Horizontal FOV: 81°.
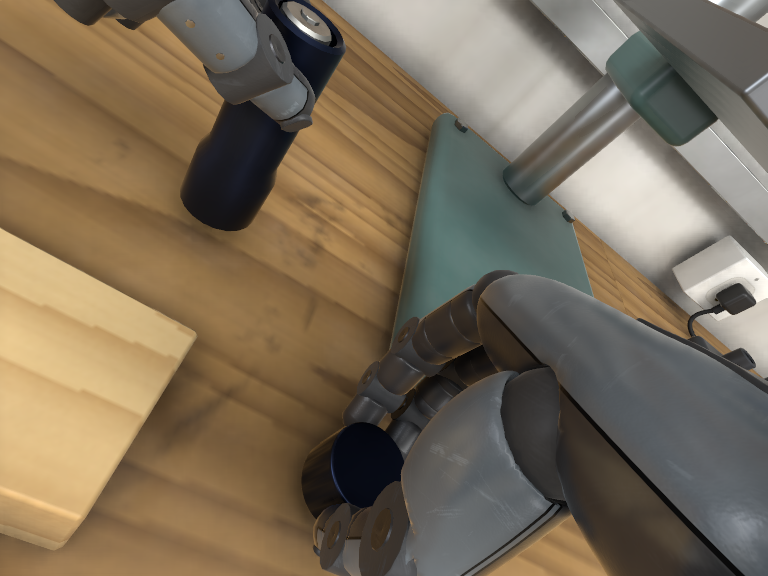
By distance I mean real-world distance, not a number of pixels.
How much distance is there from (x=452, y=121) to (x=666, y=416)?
0.431 m

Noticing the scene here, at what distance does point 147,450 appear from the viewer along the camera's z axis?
15.2 cm

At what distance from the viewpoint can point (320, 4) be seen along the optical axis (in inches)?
19.50

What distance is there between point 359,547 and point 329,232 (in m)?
0.197

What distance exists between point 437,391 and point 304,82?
4.87 inches

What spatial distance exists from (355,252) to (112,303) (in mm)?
164

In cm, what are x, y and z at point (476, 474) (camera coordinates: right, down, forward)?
(1.7, 3.5, 8.3)

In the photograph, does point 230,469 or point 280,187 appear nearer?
point 230,469

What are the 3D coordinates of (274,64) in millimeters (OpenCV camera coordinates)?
(-30, -61, 121)

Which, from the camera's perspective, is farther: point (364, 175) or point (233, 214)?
point (364, 175)

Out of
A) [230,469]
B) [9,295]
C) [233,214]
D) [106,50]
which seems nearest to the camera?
[9,295]

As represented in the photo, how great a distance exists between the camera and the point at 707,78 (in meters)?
0.173

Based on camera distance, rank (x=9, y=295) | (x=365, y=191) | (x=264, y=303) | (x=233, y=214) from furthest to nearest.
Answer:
(x=365, y=191)
(x=264, y=303)
(x=233, y=214)
(x=9, y=295)

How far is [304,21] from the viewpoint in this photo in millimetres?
143

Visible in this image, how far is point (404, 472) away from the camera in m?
0.099

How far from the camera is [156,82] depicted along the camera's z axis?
0.851ft

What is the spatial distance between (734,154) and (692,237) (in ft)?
0.488

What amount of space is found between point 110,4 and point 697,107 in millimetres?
351

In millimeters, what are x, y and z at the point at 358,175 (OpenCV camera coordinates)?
(-19, -85, 338)

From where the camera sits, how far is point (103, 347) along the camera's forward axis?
0.125 m

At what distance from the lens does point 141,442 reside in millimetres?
152

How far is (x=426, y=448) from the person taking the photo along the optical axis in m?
0.093

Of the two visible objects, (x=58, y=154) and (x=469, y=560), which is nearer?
(x=469, y=560)
